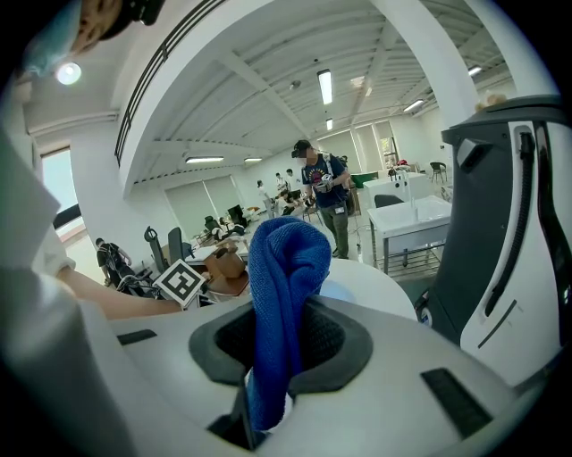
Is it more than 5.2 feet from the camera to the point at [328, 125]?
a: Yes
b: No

a

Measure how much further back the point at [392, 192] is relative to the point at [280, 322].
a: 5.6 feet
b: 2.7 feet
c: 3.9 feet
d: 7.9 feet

d

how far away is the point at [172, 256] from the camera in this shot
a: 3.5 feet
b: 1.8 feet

a

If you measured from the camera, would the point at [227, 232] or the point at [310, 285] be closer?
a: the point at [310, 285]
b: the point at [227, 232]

a

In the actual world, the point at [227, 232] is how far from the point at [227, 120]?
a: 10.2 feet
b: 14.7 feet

a

